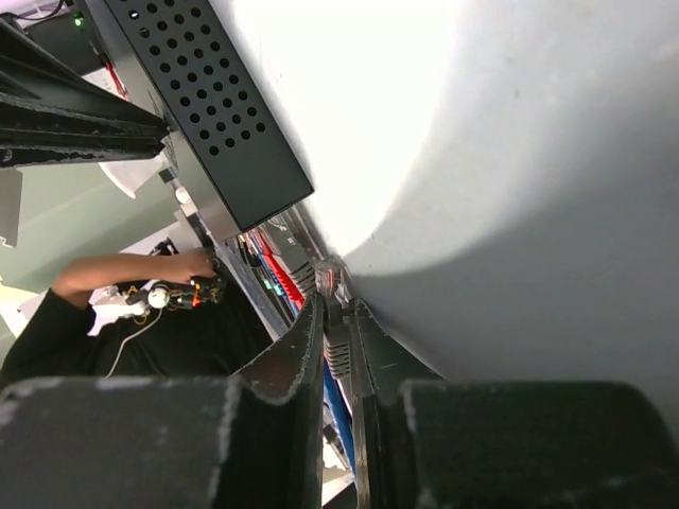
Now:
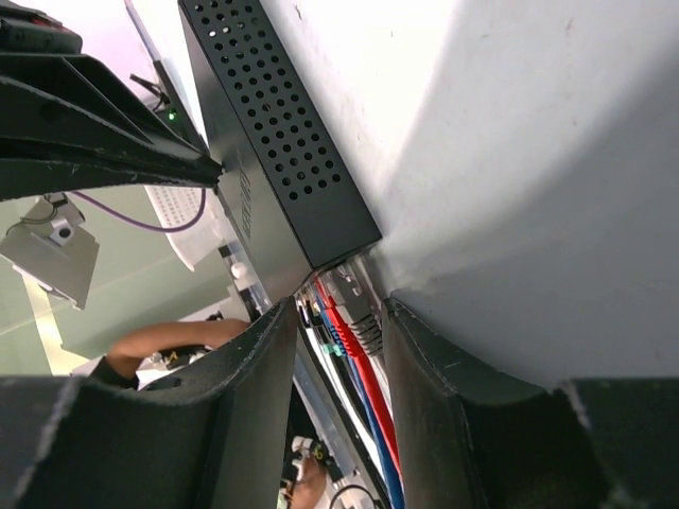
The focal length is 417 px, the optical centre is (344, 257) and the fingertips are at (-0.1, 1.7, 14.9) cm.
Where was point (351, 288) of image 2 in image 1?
[286, 237]
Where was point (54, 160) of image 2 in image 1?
out of view
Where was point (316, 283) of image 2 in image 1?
[251, 232]
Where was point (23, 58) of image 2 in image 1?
out of view
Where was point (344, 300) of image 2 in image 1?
[279, 251]
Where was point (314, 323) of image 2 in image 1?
[253, 265]
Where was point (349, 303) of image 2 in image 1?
[285, 254]
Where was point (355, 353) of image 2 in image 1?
[296, 297]
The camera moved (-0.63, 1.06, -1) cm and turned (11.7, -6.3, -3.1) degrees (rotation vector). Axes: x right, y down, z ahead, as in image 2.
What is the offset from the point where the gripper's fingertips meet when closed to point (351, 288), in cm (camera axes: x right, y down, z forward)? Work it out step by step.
In image 1: (286, 237)
Lens distortion: small
Corrected for the turn = (286, 237) rotated by (-11.7, 6.3, 3.1) degrees = (331, 321)
Parallax in y = 321 - 288 = 33 px
Pixels from centre = 321 - 257 = 64 px
Depth = (focal length * move down - pixels from centre * move ahead) / parallax = (417 * 1.06 - 64 * (-1)) / 33 = (442.02 - (-64)) / 33 = 506.02 / 33 = 15.3 cm
Right of the camera = (x - centre x) * depth / focal length = (351 - 344) * 15.3 / 417 = 0.3 cm
Down from the camera = (y - centre y) * depth / focal length = (288 - 257) * 15.3 / 417 = 1.1 cm
From the fingertips = (right, down, depth) - fingertips = (0.3, 1.1, 15.3) - (-0.1, 1.7, 14.9) = (0.4, -0.6, 0.4) cm
Would closing now pinch that exact spot? maybe
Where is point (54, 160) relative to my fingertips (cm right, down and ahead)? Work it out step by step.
In image 1: out of view, so can't triangulate
Depth by eye ≈ 16.0 cm
Right of the camera ≈ -11.3 cm
Down from the camera ≈ -3.8 cm
From the fingertips = (right, down, depth) - fingertips = (-11.3, -3.8, 16.0) - (-0.1, 1.7, 14.9) = (-11.2, -5.5, 1.1) cm
Would closing now pinch that exact spot? no
